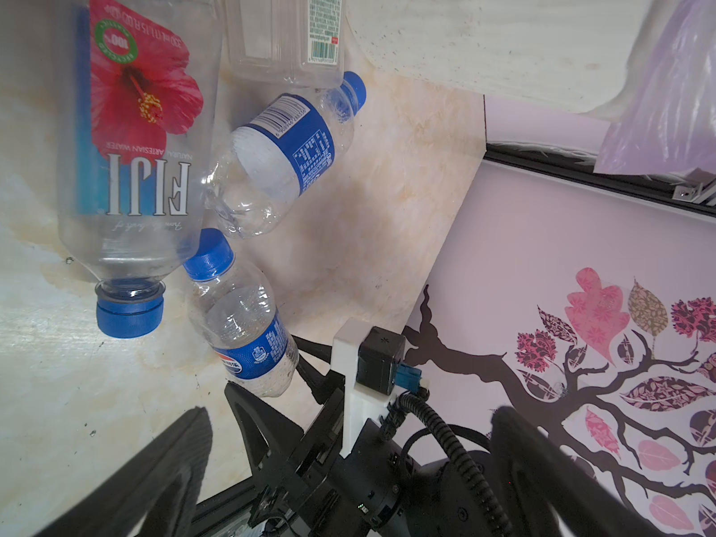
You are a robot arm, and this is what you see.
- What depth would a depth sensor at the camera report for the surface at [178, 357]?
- around 24.1cm
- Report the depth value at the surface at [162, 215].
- around 13.7cm
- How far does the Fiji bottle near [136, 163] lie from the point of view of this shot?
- around 12.2cm
